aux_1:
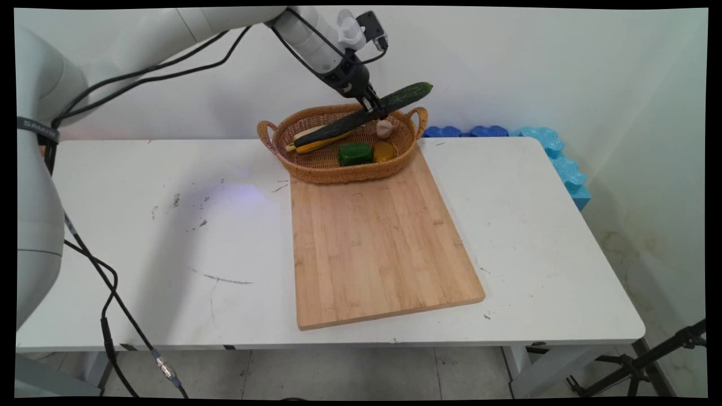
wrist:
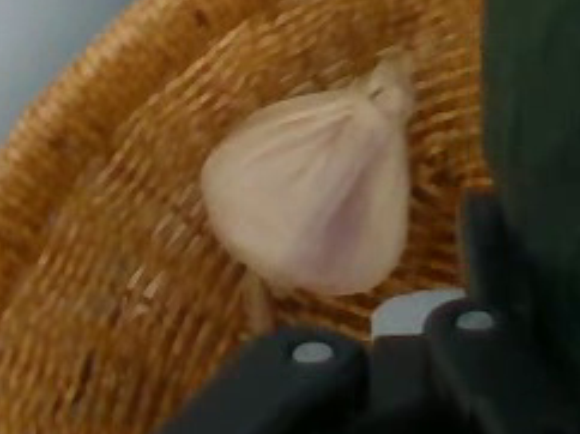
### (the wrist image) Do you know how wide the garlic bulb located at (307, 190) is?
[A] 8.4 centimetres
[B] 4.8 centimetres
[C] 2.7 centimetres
[B] 4.8 centimetres

